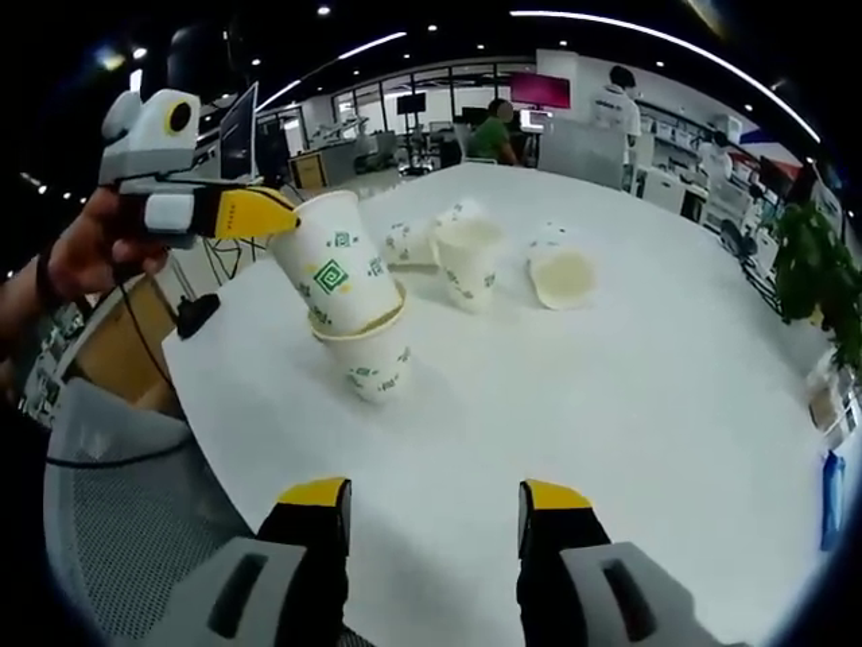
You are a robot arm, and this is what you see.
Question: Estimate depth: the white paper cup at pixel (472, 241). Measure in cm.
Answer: Around 26.5 cm.

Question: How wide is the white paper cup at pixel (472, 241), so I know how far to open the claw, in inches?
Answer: Roughly 2.3 in.

